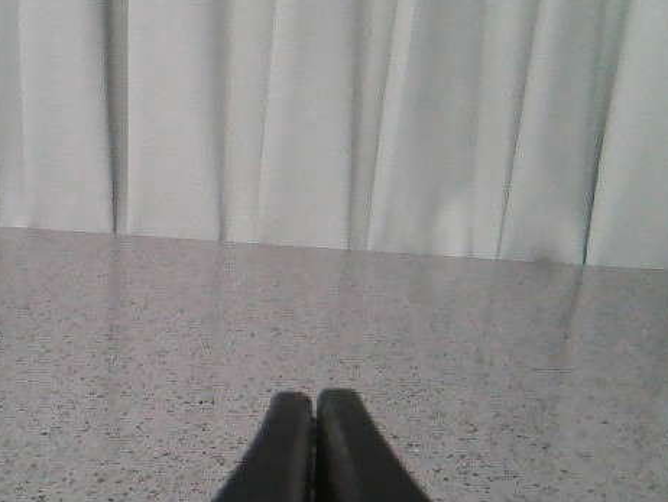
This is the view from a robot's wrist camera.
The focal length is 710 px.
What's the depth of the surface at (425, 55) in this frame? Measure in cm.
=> 70.3
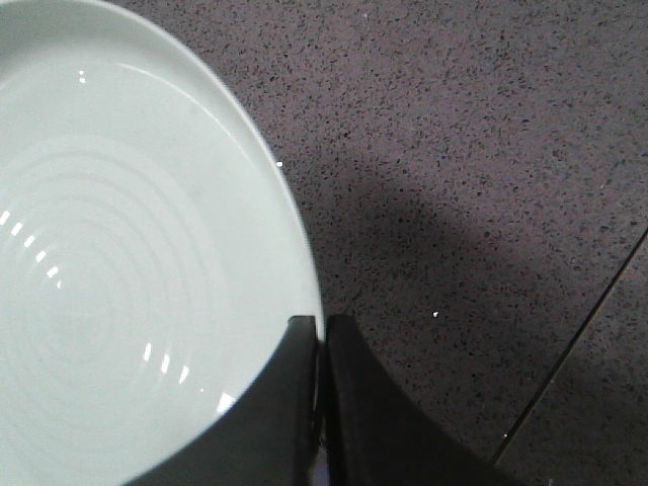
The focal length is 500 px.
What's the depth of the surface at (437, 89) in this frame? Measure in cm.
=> 29.9
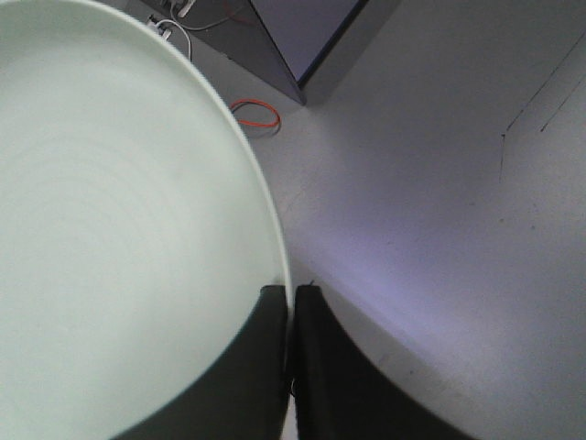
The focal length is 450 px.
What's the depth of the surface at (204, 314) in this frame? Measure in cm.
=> 15.2
